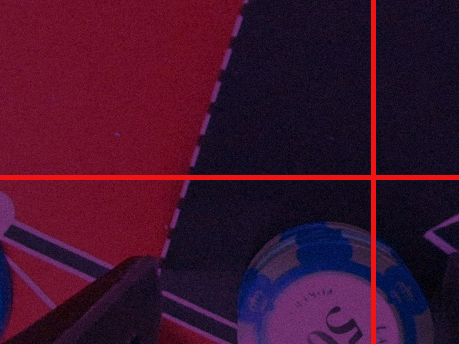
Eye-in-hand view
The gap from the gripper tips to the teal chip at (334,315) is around 1.0 cm.
